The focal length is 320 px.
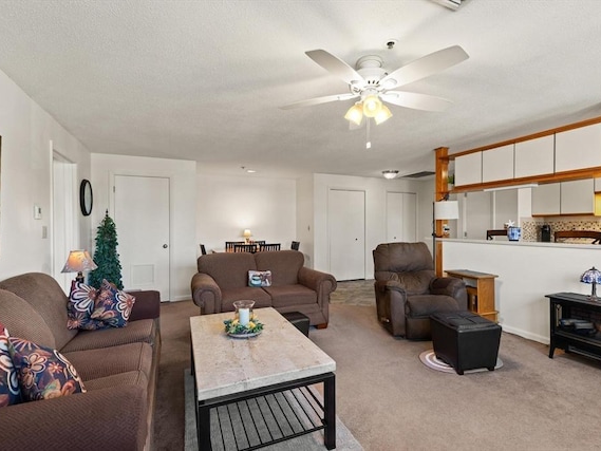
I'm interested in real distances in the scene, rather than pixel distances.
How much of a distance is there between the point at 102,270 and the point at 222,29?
12.2 ft

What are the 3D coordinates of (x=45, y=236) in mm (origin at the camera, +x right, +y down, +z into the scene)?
(-2296, 96, 3007)

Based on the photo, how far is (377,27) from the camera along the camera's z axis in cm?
173

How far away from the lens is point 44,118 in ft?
10.0

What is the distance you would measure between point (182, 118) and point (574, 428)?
3911 millimetres

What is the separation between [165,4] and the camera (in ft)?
5.18

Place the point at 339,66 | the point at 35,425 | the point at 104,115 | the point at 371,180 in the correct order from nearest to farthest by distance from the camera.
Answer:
the point at 35,425 → the point at 339,66 → the point at 104,115 → the point at 371,180

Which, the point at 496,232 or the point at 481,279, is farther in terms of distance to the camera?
the point at 496,232

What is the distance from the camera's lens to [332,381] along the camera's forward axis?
1.77 m

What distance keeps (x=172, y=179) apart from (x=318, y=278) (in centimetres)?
302

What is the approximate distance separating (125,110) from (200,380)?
2.61 m

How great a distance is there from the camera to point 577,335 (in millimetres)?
2757

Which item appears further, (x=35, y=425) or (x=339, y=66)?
(x=339, y=66)

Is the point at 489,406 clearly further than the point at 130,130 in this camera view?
No

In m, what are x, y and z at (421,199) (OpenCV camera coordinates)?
(2.94, -0.64, 7.67)

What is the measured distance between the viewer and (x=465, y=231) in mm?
6257

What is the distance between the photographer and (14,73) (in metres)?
2.34

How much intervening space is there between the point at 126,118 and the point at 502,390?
4.09 metres

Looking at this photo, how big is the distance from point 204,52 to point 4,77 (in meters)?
1.51

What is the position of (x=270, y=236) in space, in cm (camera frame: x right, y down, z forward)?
(-64, 23, 712)

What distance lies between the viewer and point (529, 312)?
3446mm

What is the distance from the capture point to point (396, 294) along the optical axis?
3418 mm

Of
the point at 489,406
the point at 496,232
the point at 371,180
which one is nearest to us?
the point at 489,406
